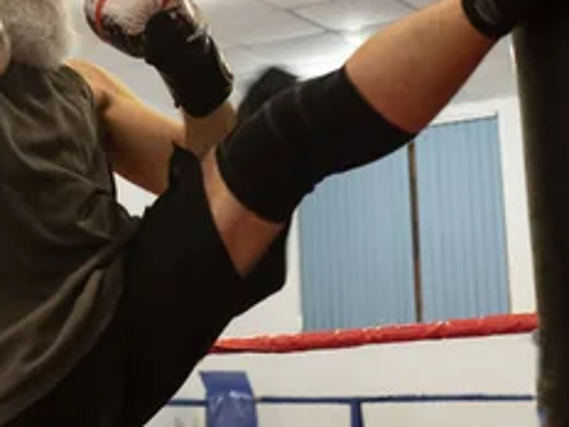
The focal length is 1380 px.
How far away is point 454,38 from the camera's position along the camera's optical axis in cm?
124

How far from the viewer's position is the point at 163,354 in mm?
1477

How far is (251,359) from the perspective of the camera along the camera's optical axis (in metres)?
7.98

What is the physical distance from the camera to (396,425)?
23.5 feet

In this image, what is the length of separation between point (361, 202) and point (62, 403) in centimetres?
679

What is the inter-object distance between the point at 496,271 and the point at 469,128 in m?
0.88

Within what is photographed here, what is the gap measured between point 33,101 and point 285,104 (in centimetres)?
40

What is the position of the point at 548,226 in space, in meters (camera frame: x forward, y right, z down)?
(1.24, 0.23, 0.01)

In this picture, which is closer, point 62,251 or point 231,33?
point 62,251

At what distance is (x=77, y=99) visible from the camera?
171 centimetres

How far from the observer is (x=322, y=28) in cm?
662

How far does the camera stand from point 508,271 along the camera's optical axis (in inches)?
298

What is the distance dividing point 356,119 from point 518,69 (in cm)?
16

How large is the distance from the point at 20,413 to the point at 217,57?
485 mm

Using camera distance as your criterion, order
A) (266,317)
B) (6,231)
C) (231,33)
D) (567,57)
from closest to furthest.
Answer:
(567,57)
(6,231)
(231,33)
(266,317)

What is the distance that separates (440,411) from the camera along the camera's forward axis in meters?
7.01

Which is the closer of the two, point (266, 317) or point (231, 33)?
point (231, 33)

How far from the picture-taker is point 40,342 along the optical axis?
1393 mm

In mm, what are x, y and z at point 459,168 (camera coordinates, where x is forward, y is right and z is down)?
(7925, 991, -260)

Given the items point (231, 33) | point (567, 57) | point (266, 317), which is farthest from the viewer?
point (266, 317)

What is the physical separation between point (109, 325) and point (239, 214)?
0.19m

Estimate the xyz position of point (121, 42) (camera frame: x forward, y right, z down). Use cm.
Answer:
(151, -18, -19)

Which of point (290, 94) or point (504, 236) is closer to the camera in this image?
point (290, 94)
